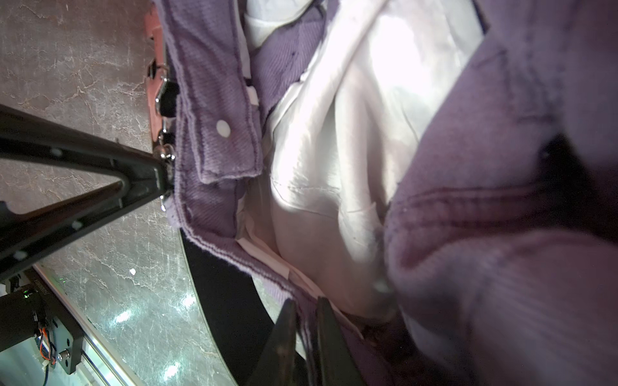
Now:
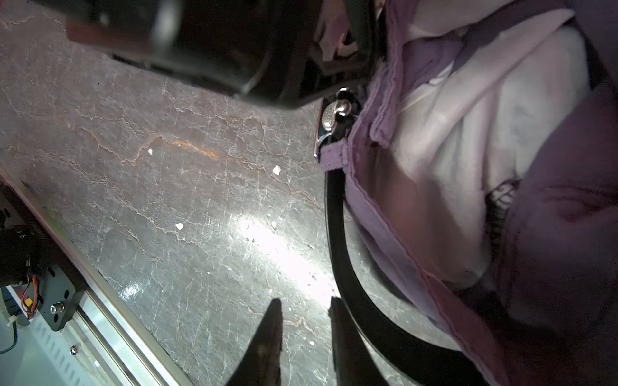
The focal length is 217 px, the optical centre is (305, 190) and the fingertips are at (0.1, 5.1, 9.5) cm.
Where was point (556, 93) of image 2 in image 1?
[432, 56]
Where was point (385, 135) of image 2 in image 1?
[219, 173]
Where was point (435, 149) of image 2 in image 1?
[314, 157]
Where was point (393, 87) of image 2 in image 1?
[194, 120]
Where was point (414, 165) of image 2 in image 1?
[289, 189]
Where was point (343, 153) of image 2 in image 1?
[174, 215]
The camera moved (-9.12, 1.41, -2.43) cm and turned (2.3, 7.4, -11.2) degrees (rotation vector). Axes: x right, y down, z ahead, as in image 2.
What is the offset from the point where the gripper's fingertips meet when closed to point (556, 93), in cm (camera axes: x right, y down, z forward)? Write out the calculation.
Same point in image 1: (432, 56)
Lens distortion: small
Corrected for the turn = (432, 56) rotated by (-2.3, -7.4, 11.2) degrees = (415, 98)
Shift in x = 415 - 556 = -141 px
Pixels from centre = 415 - 305 = 110 px
Depth = (focal length * move right - pixels from centre * move ahead) / shift = (217 * (-9.12) - 110 * (-2.43)) / (-141) = (-1979.04 - (-267.3)) / (-141) = -1711.74 / (-141) = 12.1 cm
Right of the camera ~ 14.1 cm
Down from the camera ~ -5.1 cm
Offset = (right, down, depth) - fingertips = (14.1, -5.1, 12.1) - (0.1, 5.1, 9.5) = (14.0, -10.2, 2.6) cm
If I closed now, would that point be between the fingertips? no
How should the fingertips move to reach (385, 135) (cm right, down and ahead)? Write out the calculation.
Same point in image 1: (219, 173)
Lens distortion: small
Corrected for the turn = (219, 173) rotated by (-2.3, -7.4, 11.2) degrees = (190, 161)
Shift in x = 190 - 385 = -195 px
Pixels from centre = 190 - 305 = -115 px
Depth = (focal length * move right - pixels from centre * move ahead) / shift = (217 * (-9.12) - (-115) * (-2.43)) / (-195) = (-1979.04 - 279.45) / (-195) = -2258.49 / (-195) = 11.6 cm
Right of the camera = (x - centre x) * depth / focal length = (385 - 305) * 11.6 / 217 = 4.3 cm
Down from the camera = (y - centre y) * depth / focal length = (135 - 190) * 11.6 / 217 = -2.9 cm
Offset = (right, down, depth) - fingertips = (4.3, -2.9, 11.6) - (0.1, 5.1, 9.5) = (4.2, -8.0, 2.1) cm
If I closed now, would that point be between the fingertips? no
